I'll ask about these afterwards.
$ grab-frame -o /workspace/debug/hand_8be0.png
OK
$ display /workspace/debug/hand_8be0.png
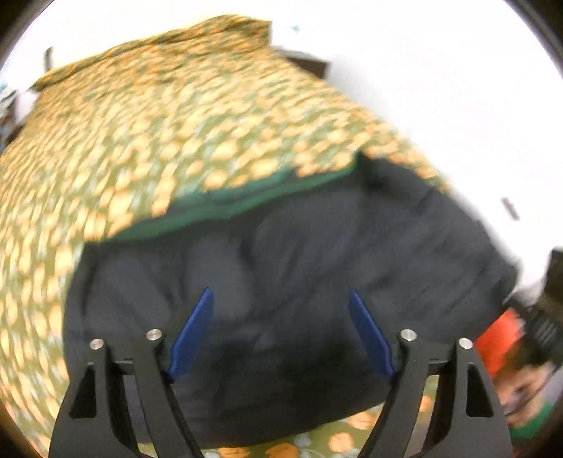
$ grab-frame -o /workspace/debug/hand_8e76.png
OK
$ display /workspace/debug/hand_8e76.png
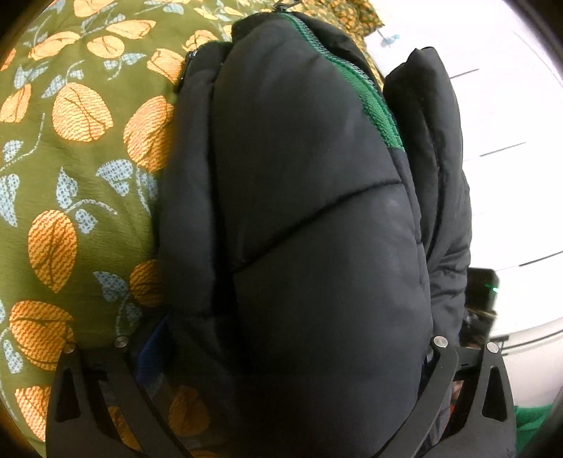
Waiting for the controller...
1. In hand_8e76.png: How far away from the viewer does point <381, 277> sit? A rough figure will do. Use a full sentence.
Point <381, 277> appears at a camera distance of 52 millimetres.
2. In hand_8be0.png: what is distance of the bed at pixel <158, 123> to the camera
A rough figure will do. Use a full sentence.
From the lens, the bed at pixel <158, 123> is about 459 millimetres away.
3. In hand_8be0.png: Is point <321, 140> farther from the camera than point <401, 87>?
no
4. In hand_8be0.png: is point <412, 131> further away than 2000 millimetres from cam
no
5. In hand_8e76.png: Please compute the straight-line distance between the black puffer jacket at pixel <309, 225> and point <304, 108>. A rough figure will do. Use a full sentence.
The black puffer jacket at pixel <309, 225> and point <304, 108> are 36 millimetres apart.
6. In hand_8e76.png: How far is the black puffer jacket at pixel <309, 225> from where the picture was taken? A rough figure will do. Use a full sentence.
The estimated depth of the black puffer jacket at pixel <309, 225> from the camera is 58 millimetres.
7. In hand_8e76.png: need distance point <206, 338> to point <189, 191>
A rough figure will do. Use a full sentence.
A string stretched from point <206, 338> to point <189, 191> would measure 51 millimetres.
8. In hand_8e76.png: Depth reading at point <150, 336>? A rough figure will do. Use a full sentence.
Measured from the camera, point <150, 336> is 61 millimetres away.
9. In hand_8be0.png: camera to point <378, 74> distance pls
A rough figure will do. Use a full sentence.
The camera is separated from point <378, 74> by 1176 millimetres.
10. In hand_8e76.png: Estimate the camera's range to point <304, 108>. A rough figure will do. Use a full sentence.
The image puts point <304, 108> at a depth of 58 millimetres.
